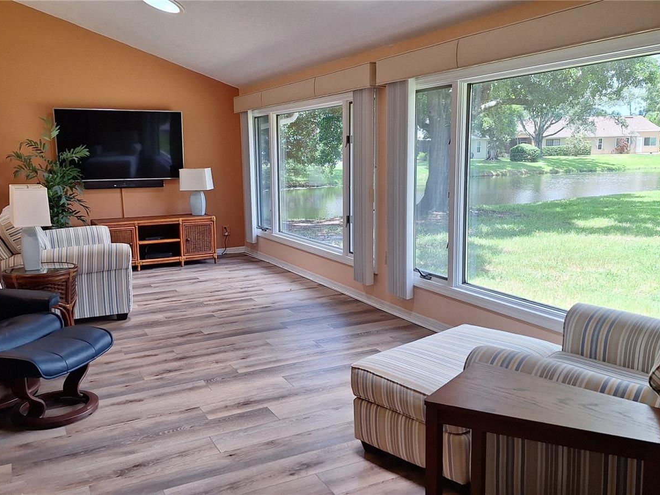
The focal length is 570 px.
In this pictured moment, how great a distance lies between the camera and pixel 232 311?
4.97m

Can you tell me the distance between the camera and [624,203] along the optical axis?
10.6 ft

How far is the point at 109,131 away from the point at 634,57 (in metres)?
5.78

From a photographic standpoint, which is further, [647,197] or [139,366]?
[139,366]

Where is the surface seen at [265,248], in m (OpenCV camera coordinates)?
(-0.85, 0.02, 7.41)

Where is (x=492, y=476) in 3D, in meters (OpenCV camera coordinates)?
(0.56, 0.80, 2.01)

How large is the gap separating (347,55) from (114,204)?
146 inches

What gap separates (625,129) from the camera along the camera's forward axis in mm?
3178

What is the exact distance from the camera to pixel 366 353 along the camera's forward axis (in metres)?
3.92

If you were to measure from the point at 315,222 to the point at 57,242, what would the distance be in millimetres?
2670

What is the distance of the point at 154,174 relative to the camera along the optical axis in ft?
23.7

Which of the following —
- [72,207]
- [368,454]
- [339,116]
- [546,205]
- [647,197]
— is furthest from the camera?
[72,207]

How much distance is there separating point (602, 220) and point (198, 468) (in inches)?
101

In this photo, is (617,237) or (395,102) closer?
(617,237)

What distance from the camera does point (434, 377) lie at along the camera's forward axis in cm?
241

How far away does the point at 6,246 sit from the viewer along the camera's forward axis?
14.3 feet

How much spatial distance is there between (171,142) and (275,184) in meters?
1.50

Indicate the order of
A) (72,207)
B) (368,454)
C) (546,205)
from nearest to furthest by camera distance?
(368,454) < (546,205) < (72,207)

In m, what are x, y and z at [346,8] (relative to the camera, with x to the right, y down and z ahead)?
(0.11, -1.73, 4.12)

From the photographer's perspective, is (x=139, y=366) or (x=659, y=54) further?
(x=139, y=366)

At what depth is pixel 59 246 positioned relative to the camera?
5.13 m

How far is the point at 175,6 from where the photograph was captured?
15.8 ft

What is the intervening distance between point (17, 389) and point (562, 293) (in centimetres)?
317
